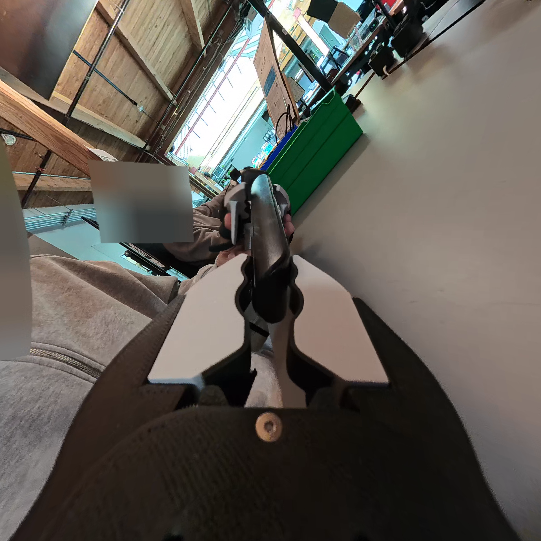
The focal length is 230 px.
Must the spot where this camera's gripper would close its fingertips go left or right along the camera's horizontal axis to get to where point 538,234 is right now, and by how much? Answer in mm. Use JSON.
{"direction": "right", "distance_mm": 140}

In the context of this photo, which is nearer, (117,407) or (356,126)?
(117,407)

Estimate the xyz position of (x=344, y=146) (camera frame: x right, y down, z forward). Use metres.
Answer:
(0.155, -0.258, 0.473)

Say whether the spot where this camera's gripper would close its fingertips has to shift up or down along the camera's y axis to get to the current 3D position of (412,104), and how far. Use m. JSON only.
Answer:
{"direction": "up", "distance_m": 0.249}

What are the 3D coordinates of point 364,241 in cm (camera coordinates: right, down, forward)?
(10.0, -3.1, 24.2)

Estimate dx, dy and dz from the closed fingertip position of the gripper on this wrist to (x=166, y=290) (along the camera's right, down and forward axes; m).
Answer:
(-0.200, 0.045, 0.292)

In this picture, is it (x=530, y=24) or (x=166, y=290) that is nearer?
(x=530, y=24)

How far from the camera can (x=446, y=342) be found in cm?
12.4

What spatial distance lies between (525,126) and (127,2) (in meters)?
4.187

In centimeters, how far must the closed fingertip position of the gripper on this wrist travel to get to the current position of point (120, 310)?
28.2

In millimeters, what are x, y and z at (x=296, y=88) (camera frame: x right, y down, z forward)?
(381, -2690, 3352)

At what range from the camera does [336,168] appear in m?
0.480

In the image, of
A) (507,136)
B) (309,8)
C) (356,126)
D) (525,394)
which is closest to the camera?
(525,394)

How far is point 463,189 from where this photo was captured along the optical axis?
0.572ft

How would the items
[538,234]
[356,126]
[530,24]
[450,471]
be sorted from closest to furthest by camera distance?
[450,471] → [538,234] → [530,24] → [356,126]

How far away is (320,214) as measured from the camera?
39.8cm

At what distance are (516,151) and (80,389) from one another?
0.411 m

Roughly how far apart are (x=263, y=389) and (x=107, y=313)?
9.08 inches

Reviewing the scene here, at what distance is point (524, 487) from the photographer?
0.258 feet

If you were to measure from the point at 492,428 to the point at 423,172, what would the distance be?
221 millimetres

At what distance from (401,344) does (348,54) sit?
6512 millimetres

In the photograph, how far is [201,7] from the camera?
4457 millimetres

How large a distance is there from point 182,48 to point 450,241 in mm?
6813

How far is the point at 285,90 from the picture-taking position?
111.0cm

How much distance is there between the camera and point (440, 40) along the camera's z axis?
410mm

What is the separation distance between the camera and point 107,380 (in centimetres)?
6.3

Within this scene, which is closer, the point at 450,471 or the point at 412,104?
the point at 450,471
